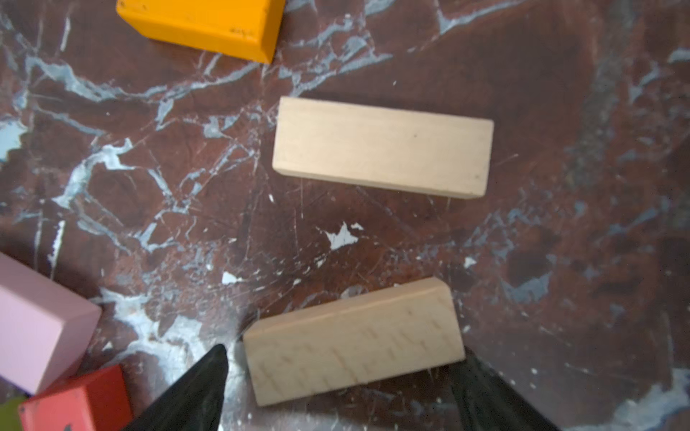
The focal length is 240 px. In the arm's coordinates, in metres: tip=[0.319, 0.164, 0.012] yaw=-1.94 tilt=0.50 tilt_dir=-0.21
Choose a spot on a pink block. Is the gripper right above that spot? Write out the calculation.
Pink block: at (49, 319)
Going straight down, the gripper lands at: (333, 356)
Error right in the image ≈ -0.106 m
Error up in the image ≈ 0.015 m
Image right, in the arm's axes = (cos(yaw), sin(yaw)) = (cos(-1.94), sin(-1.94)) = (-0.361, -0.933)
Image up, in the arm's axes = (-sin(yaw), cos(yaw)) = (0.933, -0.361)
Move = error right × image right + error up × image up = -0.106 × (-0.361, -0.933) + 0.015 × (0.933, -0.361) = (0.052, 0.093) m
Target = tip + move = (0.319, 0.164) + (0.052, 0.093) = (0.371, 0.257) m
Length of the move = √(0.052² + 0.093²) = 0.107 m
Lined up (within 0.02 m)? 0.107 ≥ 0.02, so no
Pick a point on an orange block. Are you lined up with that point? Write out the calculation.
Orange block: at (233, 27)
Going straight down, the gripper lands at: (333, 356)
Error right in the image ≈ -0.036 m
Error up in the image ≈ 0.115 m
Image right, in the arm's axes = (cos(yaw), sin(yaw)) = (cos(-1.94), sin(-1.94)) = (-0.361, -0.933)
Image up, in the arm's axes = (-sin(yaw), cos(yaw)) = (0.933, -0.361)
Move = error right × image right + error up × image up = -0.036 × (-0.361, -0.933) + 0.115 × (0.933, -0.361) = (0.120, -0.008) m
Target = tip + move = (0.319, 0.164) + (0.120, -0.008) = (0.439, 0.156) m
Length of the move = √(0.120² + (-0.008)²) = 0.120 m
Lined up (within 0.02 m)? 0.120 ≥ 0.02, so no
